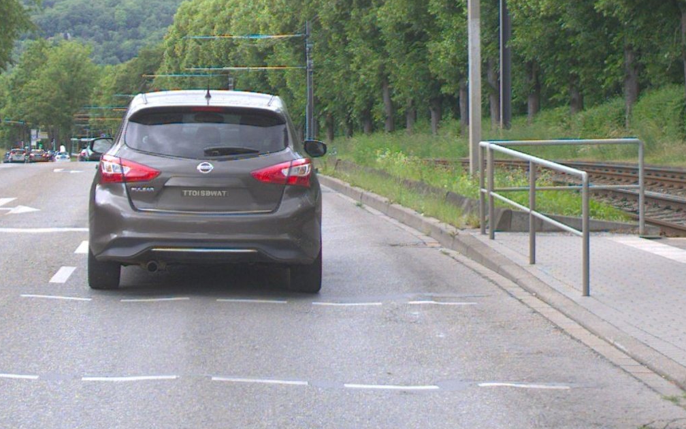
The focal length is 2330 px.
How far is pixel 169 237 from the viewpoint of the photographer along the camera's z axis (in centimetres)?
1652

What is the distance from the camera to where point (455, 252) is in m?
22.1

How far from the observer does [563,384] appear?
12.9 m

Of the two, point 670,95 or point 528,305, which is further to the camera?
point 670,95

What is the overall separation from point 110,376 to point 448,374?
6.31ft

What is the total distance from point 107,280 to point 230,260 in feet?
3.52

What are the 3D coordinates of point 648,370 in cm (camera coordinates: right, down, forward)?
(177, 89, 1362)

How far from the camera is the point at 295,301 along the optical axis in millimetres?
17254

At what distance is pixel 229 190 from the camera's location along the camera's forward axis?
54.6ft

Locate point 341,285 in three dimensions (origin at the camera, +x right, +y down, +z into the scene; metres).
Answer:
(-0.01, 0.52, 17.18)

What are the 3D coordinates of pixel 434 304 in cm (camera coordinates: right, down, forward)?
(67, 65, 1707)

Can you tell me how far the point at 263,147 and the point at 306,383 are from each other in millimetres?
4450

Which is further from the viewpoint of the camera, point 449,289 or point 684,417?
point 449,289

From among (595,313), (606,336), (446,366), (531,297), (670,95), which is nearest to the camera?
(446,366)

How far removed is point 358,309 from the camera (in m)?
16.9

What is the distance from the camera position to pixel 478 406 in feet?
38.9

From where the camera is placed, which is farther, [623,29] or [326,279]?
[623,29]

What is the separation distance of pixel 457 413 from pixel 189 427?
161 cm

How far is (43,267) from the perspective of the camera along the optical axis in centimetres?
1949

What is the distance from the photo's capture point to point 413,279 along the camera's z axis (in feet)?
62.9

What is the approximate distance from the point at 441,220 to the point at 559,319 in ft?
30.7

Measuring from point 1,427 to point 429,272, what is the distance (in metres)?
9.09

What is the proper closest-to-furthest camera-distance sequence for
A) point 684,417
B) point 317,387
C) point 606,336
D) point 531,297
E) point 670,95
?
point 684,417 → point 317,387 → point 606,336 → point 531,297 → point 670,95
